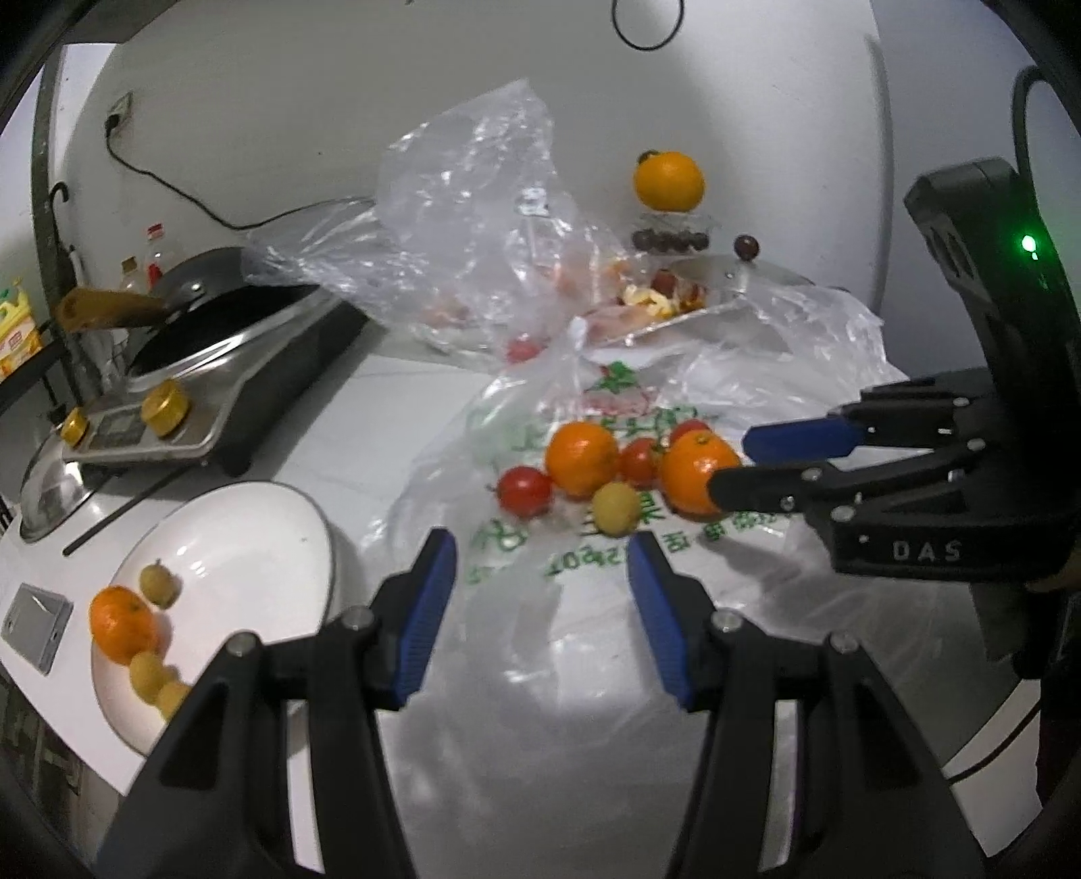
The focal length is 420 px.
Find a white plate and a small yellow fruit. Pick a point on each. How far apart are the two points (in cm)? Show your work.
White plate: at (249, 554), depth: about 19.3 cm
Small yellow fruit: at (617, 508), depth: about 19.4 cm
Offset across the image: about 21.0 cm
Depth offset = 19.4 - 19.3 = 0.1 cm
Total distance = sqrt(offset across the image^2 + depth offset^2) = sqrt(21.0^2 + 0.1^2) = 21.0 cm
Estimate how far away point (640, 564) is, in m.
0.11
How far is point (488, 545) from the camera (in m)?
0.20
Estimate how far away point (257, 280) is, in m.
0.37
